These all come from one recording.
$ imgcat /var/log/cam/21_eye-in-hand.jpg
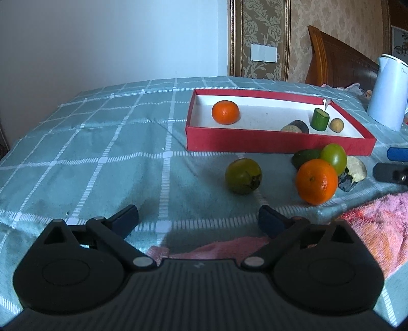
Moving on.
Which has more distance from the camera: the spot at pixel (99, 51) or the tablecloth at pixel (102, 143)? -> The spot at pixel (99, 51).
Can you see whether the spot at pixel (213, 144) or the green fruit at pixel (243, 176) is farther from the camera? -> The spot at pixel (213, 144).
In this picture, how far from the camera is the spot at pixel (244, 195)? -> 18cm.
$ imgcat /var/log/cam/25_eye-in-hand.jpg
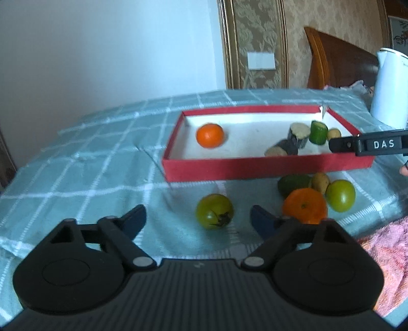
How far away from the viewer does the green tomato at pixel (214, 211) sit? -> 16cm.
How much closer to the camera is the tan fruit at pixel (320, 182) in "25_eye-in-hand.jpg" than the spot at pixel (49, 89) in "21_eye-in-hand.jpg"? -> 48cm.
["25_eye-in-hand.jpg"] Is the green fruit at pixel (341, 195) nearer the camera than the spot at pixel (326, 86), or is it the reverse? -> The green fruit at pixel (341, 195).
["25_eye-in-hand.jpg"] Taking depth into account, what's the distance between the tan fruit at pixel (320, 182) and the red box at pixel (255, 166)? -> 8cm.
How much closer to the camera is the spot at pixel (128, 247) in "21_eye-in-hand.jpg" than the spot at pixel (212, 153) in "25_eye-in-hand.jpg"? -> 22cm.
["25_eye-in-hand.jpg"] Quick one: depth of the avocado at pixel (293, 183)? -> 18cm.
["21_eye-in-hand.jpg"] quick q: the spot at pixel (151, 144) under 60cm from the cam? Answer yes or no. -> Yes.
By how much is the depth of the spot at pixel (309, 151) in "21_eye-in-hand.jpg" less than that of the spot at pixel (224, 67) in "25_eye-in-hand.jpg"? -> 61cm.
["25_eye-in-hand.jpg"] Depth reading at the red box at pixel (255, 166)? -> 22cm.
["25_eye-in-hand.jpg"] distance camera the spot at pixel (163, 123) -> 43cm.
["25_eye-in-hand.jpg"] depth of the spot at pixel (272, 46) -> 82cm.
